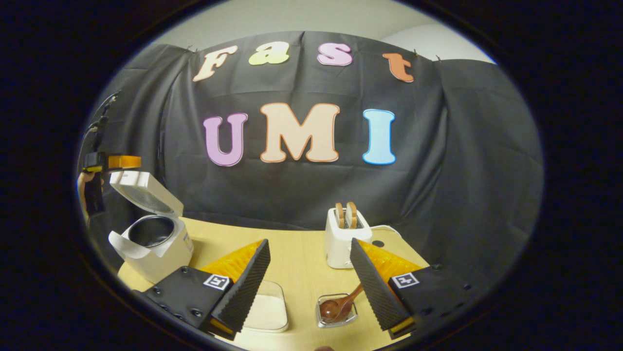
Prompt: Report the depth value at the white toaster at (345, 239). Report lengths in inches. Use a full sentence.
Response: The camera sees the white toaster at (345, 239) at a depth of 15.9 inches.

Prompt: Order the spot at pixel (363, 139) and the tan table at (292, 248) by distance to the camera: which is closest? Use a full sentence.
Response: Of the two, the spot at pixel (363, 139) and the tan table at (292, 248), the one nearest the camera is the tan table at (292, 248).

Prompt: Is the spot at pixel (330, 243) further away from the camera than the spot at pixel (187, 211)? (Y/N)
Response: N

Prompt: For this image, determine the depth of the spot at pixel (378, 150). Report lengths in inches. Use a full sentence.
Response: The depth at the spot at pixel (378, 150) is 28.4 inches.

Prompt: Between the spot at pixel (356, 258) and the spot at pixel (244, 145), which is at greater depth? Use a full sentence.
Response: For the spot at pixel (356, 258) versus the spot at pixel (244, 145), the deeper object is the spot at pixel (244, 145).

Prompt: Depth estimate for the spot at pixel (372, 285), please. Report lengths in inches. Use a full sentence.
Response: Relative to the camera, the spot at pixel (372, 285) sits at a depth of 3.0 inches.

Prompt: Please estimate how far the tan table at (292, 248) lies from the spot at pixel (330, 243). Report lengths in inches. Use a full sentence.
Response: From the tan table at (292, 248) to the spot at pixel (330, 243) it is 7.3 inches.

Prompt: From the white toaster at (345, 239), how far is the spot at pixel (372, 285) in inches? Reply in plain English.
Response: Straight-line distance, the white toaster at (345, 239) to the spot at pixel (372, 285): 13.8 inches.

